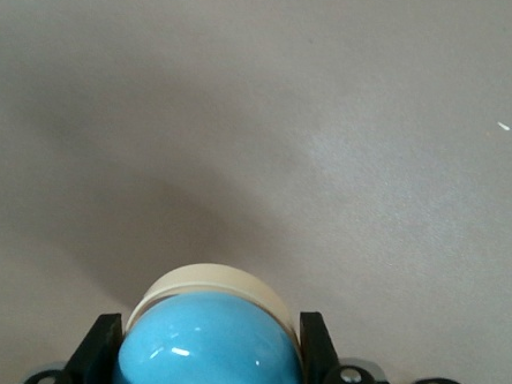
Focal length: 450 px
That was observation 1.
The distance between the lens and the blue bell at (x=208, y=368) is 12.2 centimetres.
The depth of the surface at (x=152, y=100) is 21.1 centimetres.
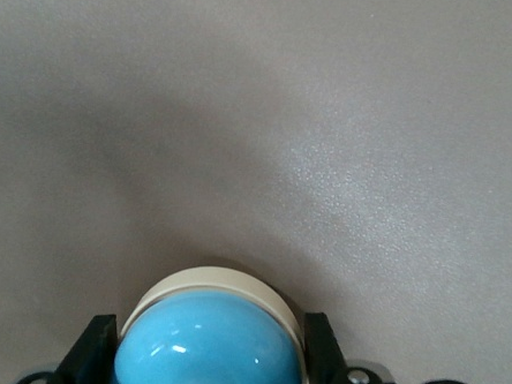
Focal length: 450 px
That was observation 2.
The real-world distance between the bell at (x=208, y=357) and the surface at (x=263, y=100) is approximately 8.4 centimetres.
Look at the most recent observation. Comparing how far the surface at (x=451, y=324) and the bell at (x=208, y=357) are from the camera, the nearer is the bell at (x=208, y=357).
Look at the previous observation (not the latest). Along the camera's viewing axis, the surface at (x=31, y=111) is 21.0 centimetres out.
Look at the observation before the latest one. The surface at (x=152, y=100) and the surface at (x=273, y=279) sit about 10.7 centimetres from each other.
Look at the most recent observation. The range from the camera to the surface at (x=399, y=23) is 15.3 centimetres.
